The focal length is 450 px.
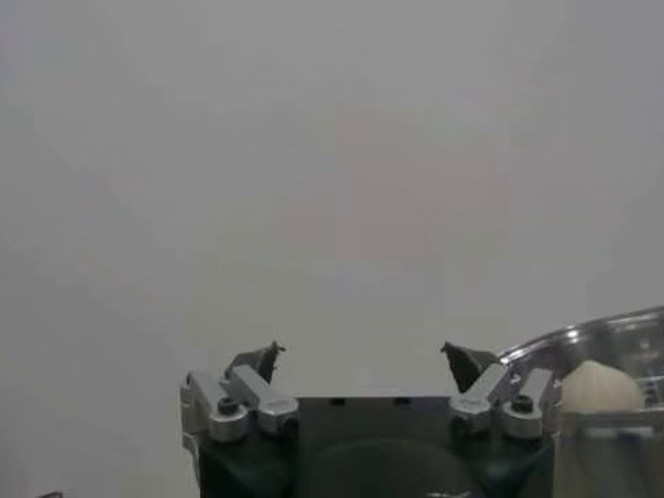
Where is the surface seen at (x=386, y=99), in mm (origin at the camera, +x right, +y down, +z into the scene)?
(83, -229, 686)

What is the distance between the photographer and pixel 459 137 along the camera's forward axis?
697mm

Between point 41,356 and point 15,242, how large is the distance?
17.2 centimetres

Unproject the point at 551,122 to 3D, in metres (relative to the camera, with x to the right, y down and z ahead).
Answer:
(0.351, -0.202, 0.710)

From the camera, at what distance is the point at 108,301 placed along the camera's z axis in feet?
2.18

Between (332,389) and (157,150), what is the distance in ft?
1.45

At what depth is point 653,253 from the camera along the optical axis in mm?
725

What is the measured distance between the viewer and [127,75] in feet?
2.15

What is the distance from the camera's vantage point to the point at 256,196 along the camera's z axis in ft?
2.21

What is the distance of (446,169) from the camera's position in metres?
0.70

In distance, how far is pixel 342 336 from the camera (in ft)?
2.24

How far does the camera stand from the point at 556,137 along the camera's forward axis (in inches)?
28.07

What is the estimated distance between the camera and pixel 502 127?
702mm

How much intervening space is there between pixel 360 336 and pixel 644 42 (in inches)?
26.20

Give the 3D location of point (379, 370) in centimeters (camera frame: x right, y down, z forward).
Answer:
(7.3, 18.6, 68.4)

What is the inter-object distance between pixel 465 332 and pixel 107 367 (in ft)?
1.80

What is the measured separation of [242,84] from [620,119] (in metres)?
0.61

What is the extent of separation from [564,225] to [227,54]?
0.59 metres
